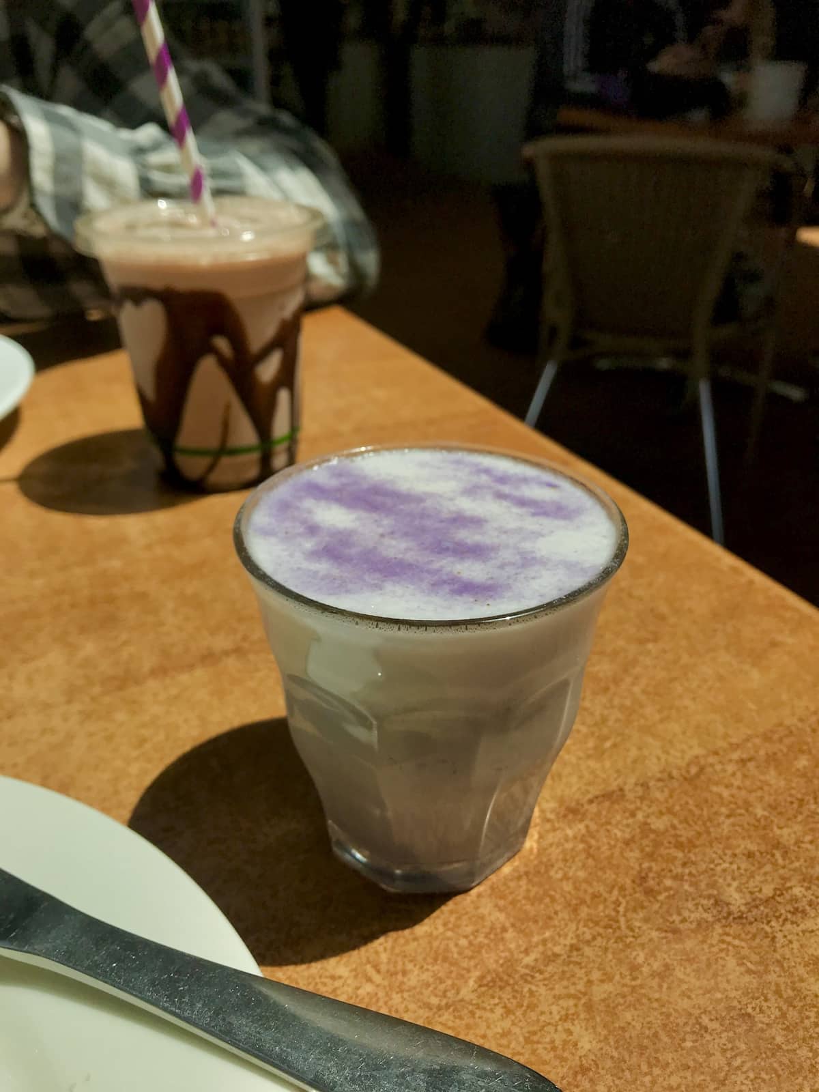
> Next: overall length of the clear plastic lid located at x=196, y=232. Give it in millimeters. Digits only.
87
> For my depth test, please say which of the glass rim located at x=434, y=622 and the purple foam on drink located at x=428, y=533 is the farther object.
purple foam on drink
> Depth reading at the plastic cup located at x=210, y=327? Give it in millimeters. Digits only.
451
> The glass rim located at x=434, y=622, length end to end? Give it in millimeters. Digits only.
87
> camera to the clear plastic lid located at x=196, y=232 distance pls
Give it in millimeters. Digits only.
451
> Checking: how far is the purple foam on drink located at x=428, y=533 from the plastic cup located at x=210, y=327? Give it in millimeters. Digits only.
169
